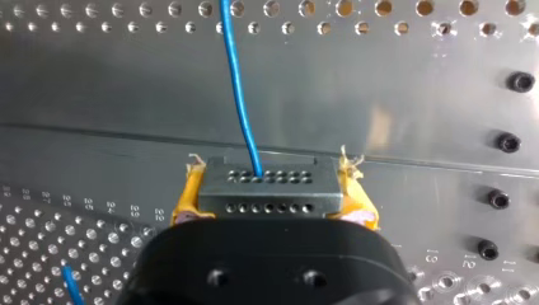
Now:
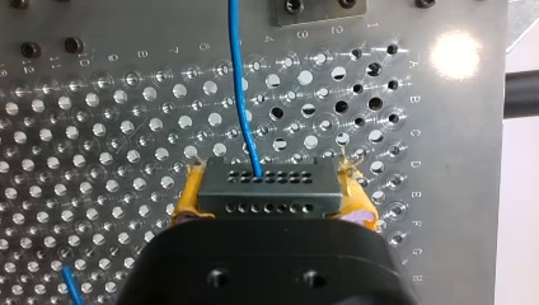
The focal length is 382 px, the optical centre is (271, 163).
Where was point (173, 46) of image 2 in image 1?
out of view
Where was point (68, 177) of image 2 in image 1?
out of view
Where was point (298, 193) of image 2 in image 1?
moved
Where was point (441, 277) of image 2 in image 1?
out of view
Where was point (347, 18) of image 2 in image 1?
out of view
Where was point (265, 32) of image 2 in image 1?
out of view
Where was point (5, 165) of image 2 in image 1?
out of view
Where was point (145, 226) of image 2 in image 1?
out of view
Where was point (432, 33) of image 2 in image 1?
out of view
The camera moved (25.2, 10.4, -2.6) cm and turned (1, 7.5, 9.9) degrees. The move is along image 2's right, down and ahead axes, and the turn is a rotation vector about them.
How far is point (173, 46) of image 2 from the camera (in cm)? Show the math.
Match in image 1: out of view, so can't triangulate
Estimated depth ~ 24.1 cm
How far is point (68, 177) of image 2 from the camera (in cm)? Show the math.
Match in image 1: out of view, so can't triangulate
Estimated depth ~ 27.4 cm
